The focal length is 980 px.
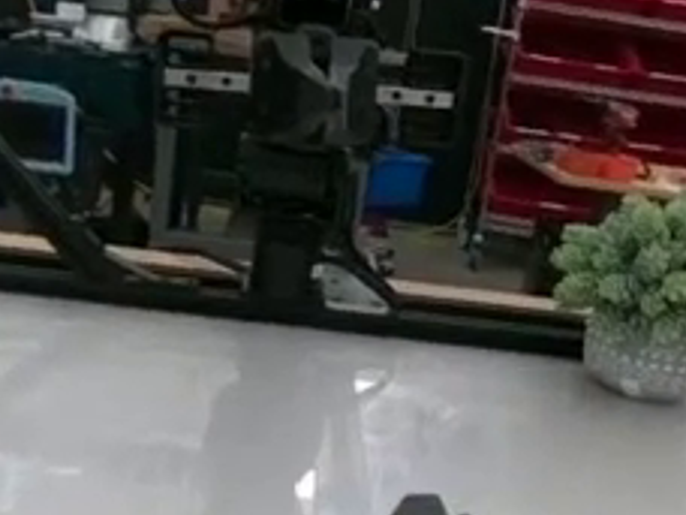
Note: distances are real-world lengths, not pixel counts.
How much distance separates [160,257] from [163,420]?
22.8 centimetres

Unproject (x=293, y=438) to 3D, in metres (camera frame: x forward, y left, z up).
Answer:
(0.476, 0.024, -0.089)

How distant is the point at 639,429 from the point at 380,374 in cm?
15.0

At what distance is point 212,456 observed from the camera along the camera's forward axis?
0.447 metres

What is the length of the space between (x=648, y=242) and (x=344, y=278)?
8.12 inches

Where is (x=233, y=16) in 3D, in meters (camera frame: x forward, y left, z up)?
(0.573, 0.062, 0.135)

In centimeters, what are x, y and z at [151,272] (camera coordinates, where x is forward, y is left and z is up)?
(65.0, 12.6, -1.1)

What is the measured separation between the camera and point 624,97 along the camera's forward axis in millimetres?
3097

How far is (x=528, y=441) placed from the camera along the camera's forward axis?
514 mm

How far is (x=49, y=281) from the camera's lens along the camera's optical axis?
611 millimetres

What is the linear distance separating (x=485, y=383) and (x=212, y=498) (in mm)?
219

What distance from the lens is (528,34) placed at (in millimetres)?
3211

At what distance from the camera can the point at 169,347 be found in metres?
0.557

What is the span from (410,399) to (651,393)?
0.166 meters

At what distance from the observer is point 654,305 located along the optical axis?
2.113 feet

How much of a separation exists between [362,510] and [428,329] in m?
0.236

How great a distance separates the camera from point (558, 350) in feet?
2.161

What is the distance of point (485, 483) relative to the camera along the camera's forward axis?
462 millimetres
